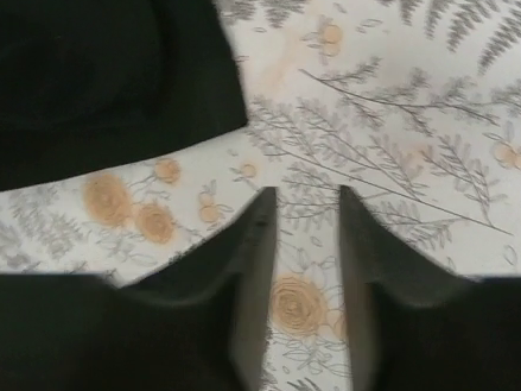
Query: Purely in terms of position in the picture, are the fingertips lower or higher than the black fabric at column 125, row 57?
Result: lower
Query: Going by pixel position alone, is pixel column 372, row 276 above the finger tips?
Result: no
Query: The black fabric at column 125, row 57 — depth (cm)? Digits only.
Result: 26.0
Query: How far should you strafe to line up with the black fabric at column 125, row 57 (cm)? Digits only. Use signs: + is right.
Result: -10.3
